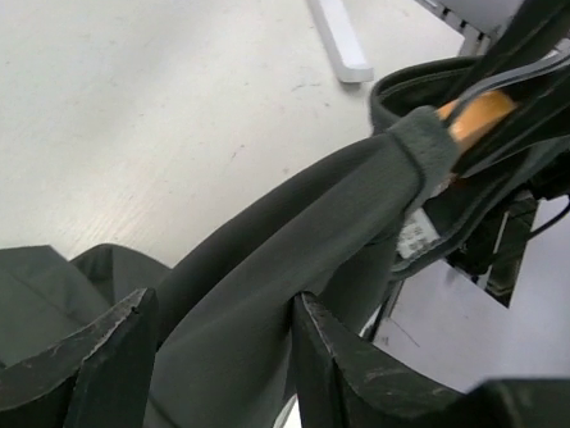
Camera-to-spot at (151, 281) range? Use m. Leave out the unit.
0.374
From the camera, how far is the spot at (128, 126)? Use m. Leave out the unit.
0.452
Quick one: depth of the spot at (484, 36)? Use m. Leave out the unit.
0.732
Can you tell me which is farther away, the spot at (297, 24) or the spot at (402, 192)?
spot at (297, 24)
Compute the depth of the spot at (44, 154) in camera coordinates. Use m. Leave out the unit.
0.411
